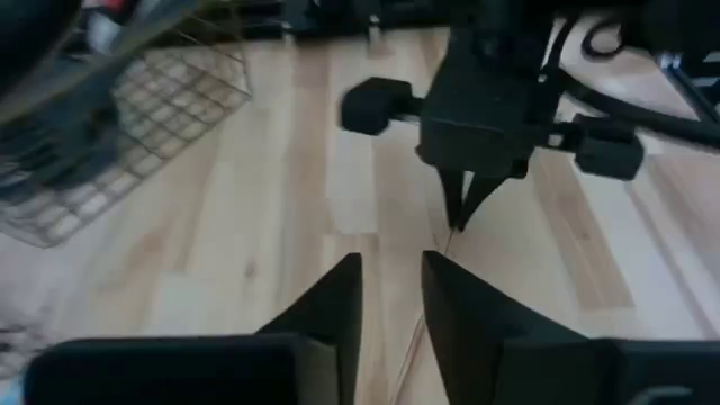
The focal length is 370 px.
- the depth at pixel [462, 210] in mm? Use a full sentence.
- Pixel [462, 210] is at a depth of 271 mm.
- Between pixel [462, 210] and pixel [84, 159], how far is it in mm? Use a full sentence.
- The distance from pixel [84, 159] to pixel [462, 210] is 349 mm.
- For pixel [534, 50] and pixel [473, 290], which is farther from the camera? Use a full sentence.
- In this photo, of pixel [534, 50] and pixel [473, 290], the more distant one is pixel [534, 50].
